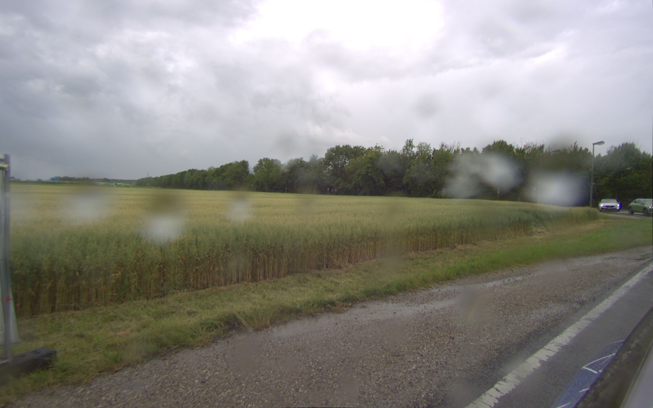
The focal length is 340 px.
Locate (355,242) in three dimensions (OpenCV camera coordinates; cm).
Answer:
(91, 111, 913)

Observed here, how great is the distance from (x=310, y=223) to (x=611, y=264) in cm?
741

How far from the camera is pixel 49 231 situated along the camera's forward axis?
6168 millimetres

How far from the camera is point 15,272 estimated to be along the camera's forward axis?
4624 millimetres

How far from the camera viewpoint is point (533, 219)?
16230 millimetres

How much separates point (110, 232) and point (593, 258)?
1163 cm

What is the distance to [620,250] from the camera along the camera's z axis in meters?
10.4

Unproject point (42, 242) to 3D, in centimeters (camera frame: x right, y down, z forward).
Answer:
(-432, 63, 522)

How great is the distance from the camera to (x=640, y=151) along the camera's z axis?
54.8 m

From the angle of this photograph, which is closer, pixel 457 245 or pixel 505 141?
pixel 457 245

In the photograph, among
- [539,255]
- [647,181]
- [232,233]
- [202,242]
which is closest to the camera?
[202,242]

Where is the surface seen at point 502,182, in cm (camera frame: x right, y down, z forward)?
(3506, -329, 6555)

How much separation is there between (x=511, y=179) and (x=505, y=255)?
6052 centimetres

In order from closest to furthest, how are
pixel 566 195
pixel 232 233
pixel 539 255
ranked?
pixel 232 233
pixel 539 255
pixel 566 195

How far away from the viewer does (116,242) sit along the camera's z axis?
5765 mm

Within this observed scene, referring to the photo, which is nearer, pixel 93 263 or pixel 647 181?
pixel 93 263

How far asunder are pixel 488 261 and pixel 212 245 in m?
6.17

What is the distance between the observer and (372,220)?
34.2 feet

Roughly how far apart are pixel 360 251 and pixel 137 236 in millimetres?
5304

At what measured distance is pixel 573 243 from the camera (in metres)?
10.8

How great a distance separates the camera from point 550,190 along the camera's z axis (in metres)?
58.9

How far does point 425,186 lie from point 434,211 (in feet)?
217
